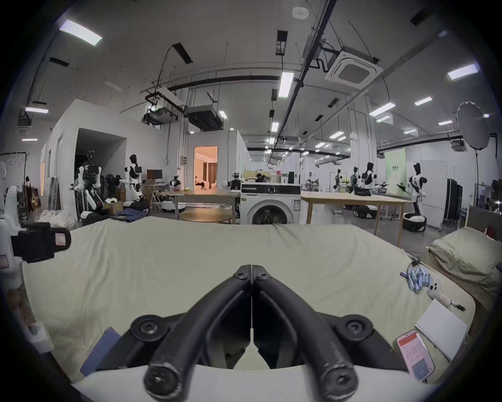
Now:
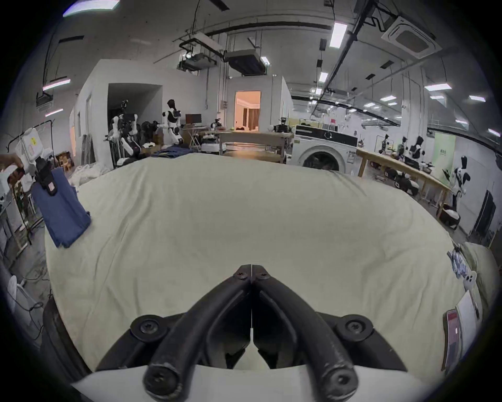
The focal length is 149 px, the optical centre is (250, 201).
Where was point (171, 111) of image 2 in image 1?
[133, 166]
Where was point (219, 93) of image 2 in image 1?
[179, 149]
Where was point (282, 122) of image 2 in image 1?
[236, 178]
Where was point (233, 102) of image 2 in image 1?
[192, 158]
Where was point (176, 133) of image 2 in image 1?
[137, 189]
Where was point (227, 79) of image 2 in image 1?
[187, 135]
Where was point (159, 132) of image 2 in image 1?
[122, 187]
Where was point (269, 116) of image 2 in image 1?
[227, 170]
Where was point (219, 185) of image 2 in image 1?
[163, 254]
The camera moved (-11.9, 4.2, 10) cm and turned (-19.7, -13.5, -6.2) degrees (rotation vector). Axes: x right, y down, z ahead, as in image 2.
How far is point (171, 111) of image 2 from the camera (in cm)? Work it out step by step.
Match in image 1: (133, 166)
Lens distortion: too large to triangulate
Depth by eye ≈ 287.9 cm
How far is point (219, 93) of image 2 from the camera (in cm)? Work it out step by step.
Match in image 1: (179, 149)
Lens distortion: too large to triangulate
Depth by eye ≈ 491.0 cm
